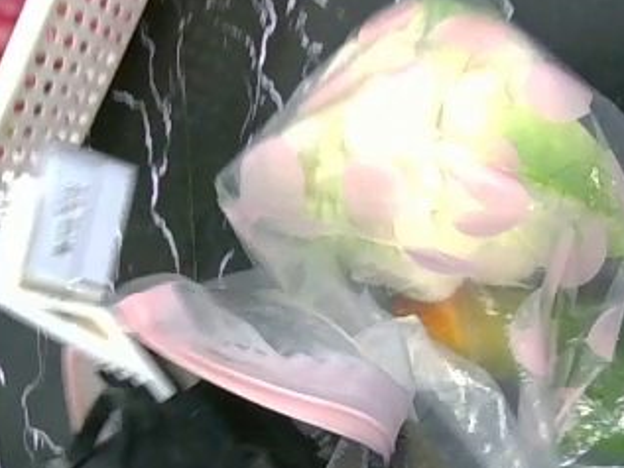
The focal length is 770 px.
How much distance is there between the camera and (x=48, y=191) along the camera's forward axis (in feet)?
0.727

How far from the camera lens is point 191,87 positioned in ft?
1.352

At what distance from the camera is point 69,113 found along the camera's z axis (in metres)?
0.398

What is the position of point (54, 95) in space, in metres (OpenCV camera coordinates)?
(-0.116, -0.062, 0.376)

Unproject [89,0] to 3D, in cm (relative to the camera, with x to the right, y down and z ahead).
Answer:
(-9.8, -10.2, 37.0)

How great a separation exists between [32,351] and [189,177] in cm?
13.6

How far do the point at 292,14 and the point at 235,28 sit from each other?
0.103ft

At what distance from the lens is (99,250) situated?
0.732ft

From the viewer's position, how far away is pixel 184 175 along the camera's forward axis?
41.0 centimetres

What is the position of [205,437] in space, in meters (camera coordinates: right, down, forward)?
(-0.030, 0.058, 0.219)

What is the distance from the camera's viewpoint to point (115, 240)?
22.6 centimetres

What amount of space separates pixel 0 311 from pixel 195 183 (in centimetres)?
14.3

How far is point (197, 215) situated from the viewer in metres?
0.405

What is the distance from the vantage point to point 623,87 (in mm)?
324

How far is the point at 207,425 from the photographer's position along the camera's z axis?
220 millimetres
